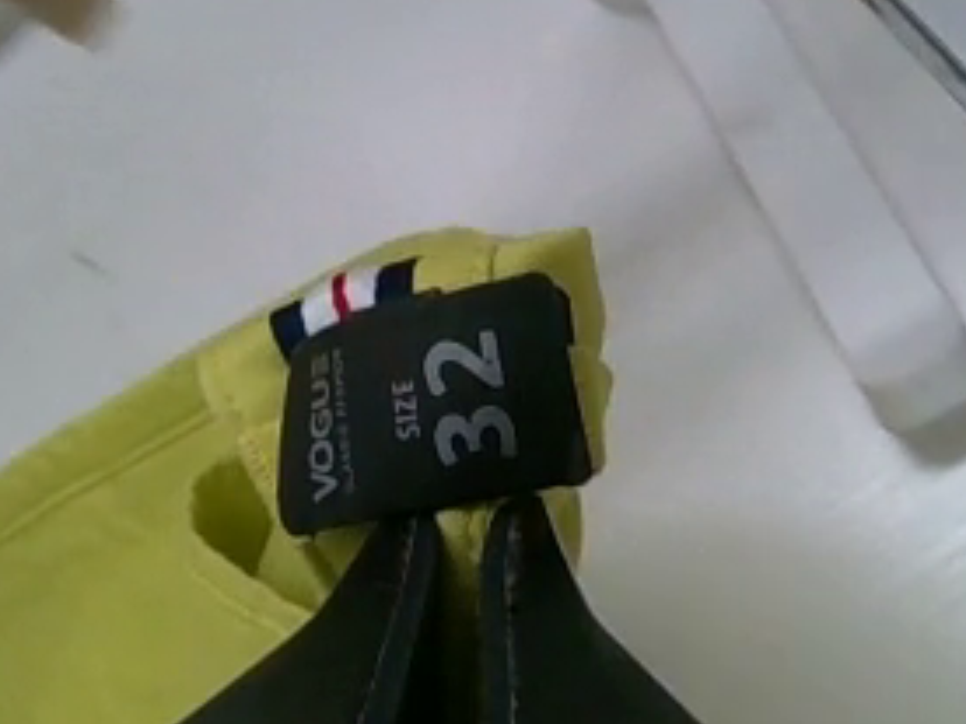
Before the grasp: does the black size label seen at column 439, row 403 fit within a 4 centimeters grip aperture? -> Yes.
